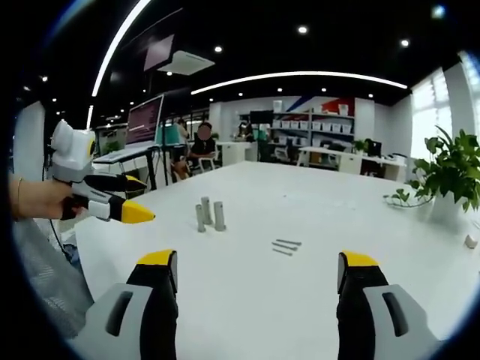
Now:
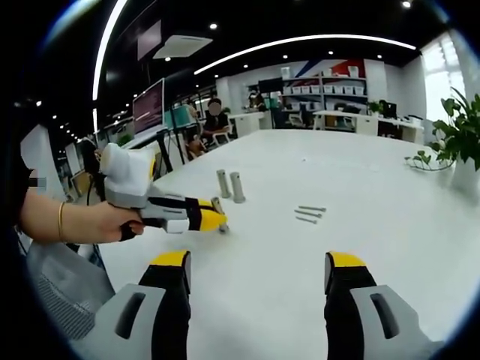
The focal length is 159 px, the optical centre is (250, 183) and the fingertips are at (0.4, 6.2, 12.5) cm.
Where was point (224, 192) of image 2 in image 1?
[206, 219]
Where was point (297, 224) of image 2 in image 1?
[273, 256]
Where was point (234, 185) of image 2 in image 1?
[216, 214]
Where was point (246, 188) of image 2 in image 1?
[227, 218]
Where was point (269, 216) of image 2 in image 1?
[247, 246]
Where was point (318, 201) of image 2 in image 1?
[294, 235]
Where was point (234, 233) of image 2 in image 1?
[213, 261]
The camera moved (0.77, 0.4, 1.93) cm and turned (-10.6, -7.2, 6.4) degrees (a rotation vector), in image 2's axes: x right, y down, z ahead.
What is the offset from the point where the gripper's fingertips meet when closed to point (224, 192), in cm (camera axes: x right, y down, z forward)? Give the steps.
In image 1: (206, 219)
Lens distortion: small
Without the rotation = (206, 219) rotated by (10.6, 7.2, -6.4) degrees = (230, 192)
Disparity in x = 230 - 224 = 6 px, too small to triangulate
Estimated depth ≈ 35.9 cm
Right of the camera = (x - centre x) · depth / focal length = (224 - 250) · 35.9 / 159 = -5.9 cm
Down from the camera = (y - centre y) · depth / focal length = (192 - 183) · 35.9 / 159 = 2.0 cm
Offset = (right, down, depth) - fingertips = (-5.9, 2.0, 35.9) - (0.4, 6.2, 12.5) = (-6.3, -4.2, 23.4) cm
Is that point where the fingertips would close? no
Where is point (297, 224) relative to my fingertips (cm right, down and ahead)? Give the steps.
In image 1: (273, 256)
Lens distortion: small
Without the rotation = (273, 256) rotated by (10.6, 7.2, -6.4) degrees = (298, 220)
Disparity in y = 220 - 224 = -4 px, too small to triangulate
Estimated depth ≈ 25.2 cm
Right of the camera ≈ 7.9 cm
Down from the camera ≈ 7.0 cm
Offset = (right, down, depth) - fingertips = (7.9, 7.0, 25.2) - (0.4, 6.2, 12.5) = (7.5, 0.8, 12.7) cm
Is that point where the fingertips would close? no
